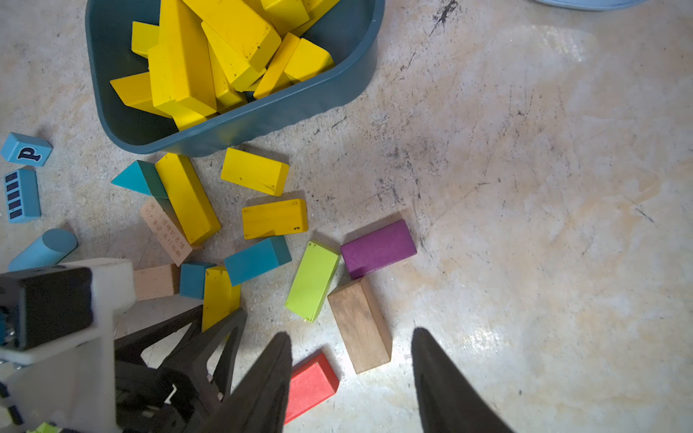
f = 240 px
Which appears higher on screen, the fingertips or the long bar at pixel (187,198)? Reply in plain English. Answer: The long bar at pixel (187,198) is higher in the shot.
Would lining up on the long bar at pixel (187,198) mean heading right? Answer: No
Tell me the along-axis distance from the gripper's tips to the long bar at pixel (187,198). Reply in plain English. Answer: The remaining forward travel before the fingers are even with the long bar at pixel (187,198) is 15.8 cm.
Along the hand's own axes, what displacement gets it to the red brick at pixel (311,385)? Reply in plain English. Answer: The TCP reaches the red brick at pixel (311,385) after a tool-frame translation of 3.3 cm to the left, 13.0 cm down and 6.2 cm forward.
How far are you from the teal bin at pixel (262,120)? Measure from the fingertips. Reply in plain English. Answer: The teal bin at pixel (262,120) is located 17.4 cm from the end effector's fingertips.
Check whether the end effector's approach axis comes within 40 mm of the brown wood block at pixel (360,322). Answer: No
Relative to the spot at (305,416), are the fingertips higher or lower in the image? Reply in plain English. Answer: The fingertips are higher in the image.
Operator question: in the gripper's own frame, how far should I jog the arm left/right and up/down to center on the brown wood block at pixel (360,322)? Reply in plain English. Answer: Aligning the claw with the brown wood block at pixel (360,322) in the tool frame takes 0.8 cm to the right and 6.5 cm down.
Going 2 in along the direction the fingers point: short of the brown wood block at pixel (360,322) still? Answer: Yes
